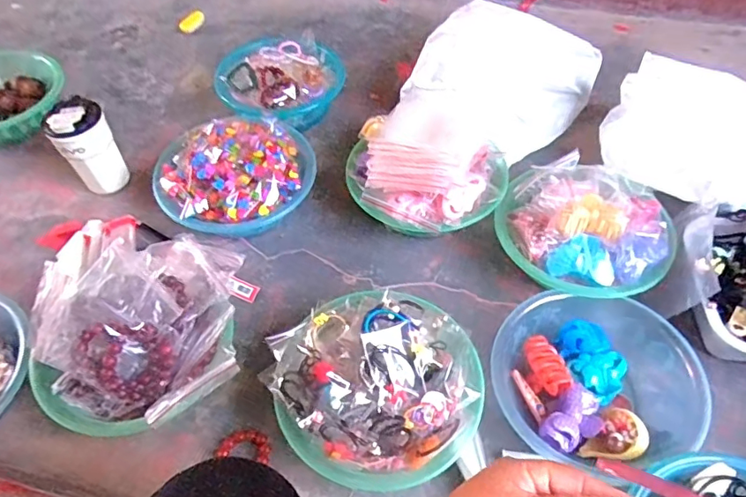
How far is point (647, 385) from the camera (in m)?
0.594
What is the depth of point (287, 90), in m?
0.887
